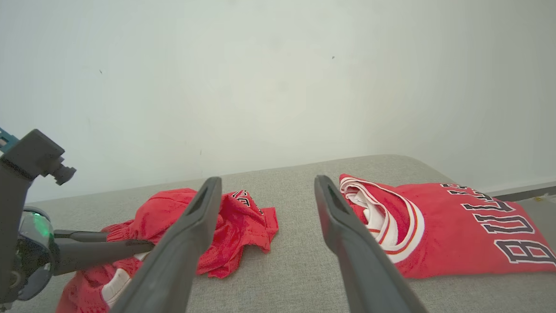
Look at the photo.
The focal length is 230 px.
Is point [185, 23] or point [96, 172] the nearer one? point [185, 23]
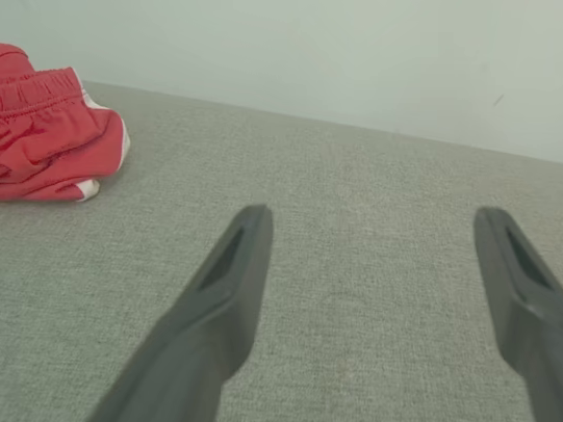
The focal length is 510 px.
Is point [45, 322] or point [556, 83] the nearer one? point [45, 322]
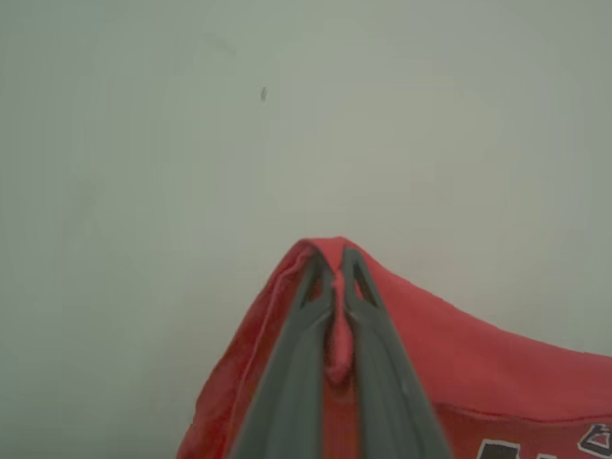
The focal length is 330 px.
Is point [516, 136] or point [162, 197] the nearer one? point [162, 197]
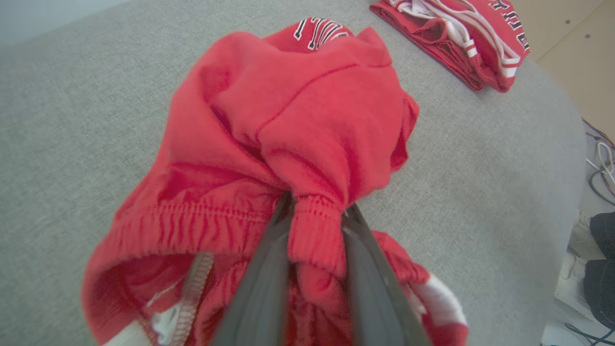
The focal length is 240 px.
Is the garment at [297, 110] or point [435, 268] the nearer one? the garment at [297, 110]
